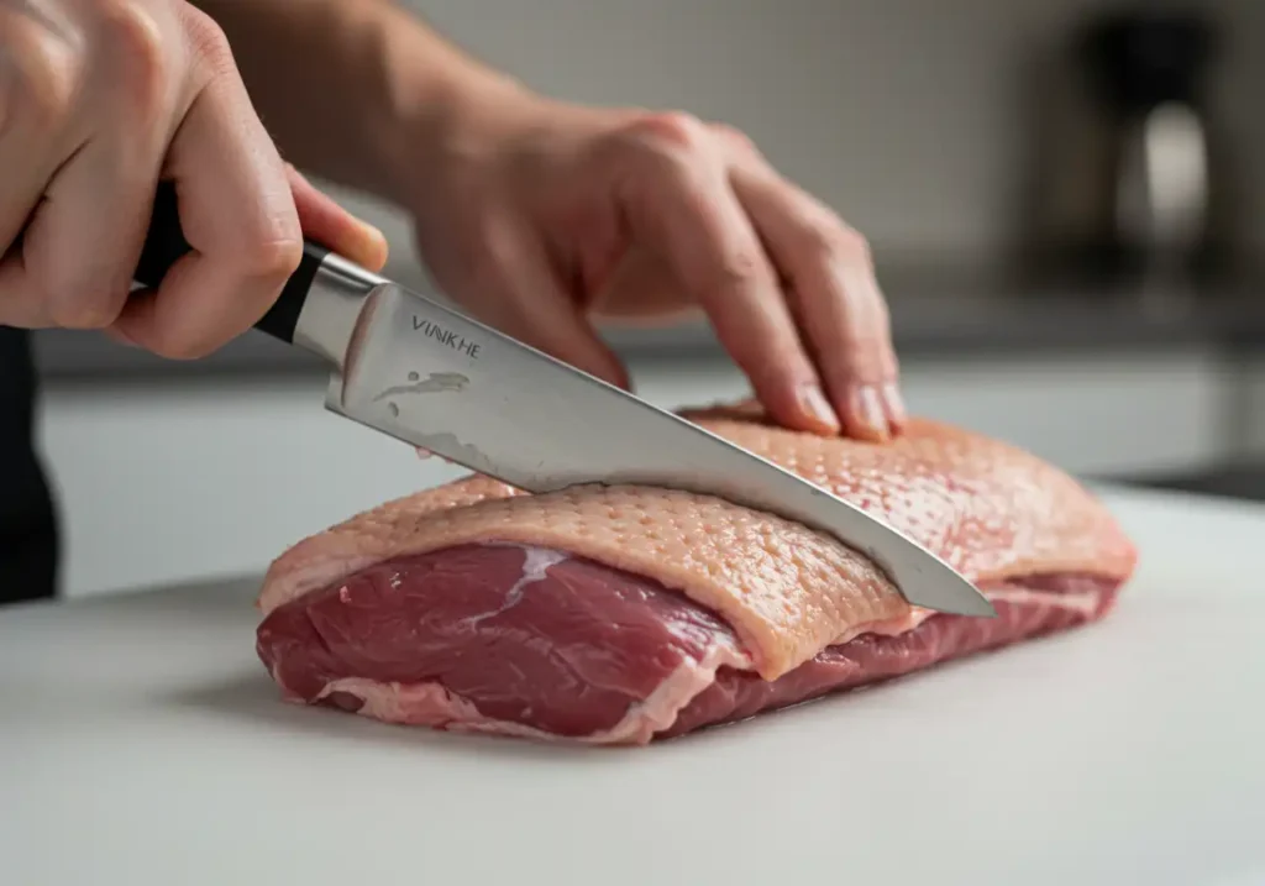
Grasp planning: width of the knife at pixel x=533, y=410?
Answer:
2.9 cm
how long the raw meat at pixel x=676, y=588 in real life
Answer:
19.0 cm
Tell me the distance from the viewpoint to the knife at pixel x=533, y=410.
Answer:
54.4 cm
